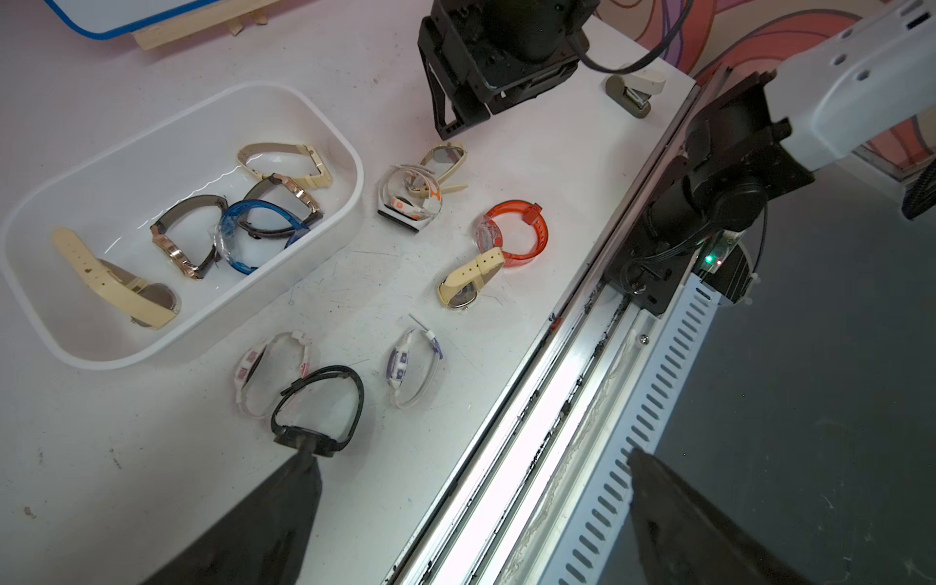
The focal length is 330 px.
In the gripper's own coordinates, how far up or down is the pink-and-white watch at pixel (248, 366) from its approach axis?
The TCP, moving up or down in the gripper's frame to center on the pink-and-white watch at pixel (248, 366), needs to go 7.7 cm down.

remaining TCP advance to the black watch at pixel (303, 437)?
Something like 10.2 cm.

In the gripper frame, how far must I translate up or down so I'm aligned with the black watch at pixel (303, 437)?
For the arm to point straight at the black watch at pixel (303, 437), its up/down shift in the tool frame is 10.7 cm down.

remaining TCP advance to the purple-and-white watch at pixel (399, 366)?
Something like 15.1 cm.

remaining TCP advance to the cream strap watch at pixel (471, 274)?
Something like 18.8 cm.

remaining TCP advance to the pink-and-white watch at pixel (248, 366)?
Something like 13.7 cm.

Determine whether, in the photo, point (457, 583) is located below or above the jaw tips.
Point (457, 583) appears below the jaw tips in the photo.

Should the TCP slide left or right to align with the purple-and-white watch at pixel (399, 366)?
The purple-and-white watch at pixel (399, 366)? left.

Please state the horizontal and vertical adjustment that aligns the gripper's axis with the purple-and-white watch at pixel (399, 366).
The gripper should go 5.7 cm left and 8.8 cm down.

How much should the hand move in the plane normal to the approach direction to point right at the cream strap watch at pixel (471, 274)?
The sideways and vertical offset from the gripper's axis to the cream strap watch at pixel (471, 274) is 0.2 cm right and 2.7 cm down.

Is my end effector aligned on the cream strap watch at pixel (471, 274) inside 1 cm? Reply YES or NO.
NO

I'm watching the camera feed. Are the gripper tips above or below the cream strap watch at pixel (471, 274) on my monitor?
In the image, the gripper tips are below the cream strap watch at pixel (471, 274).

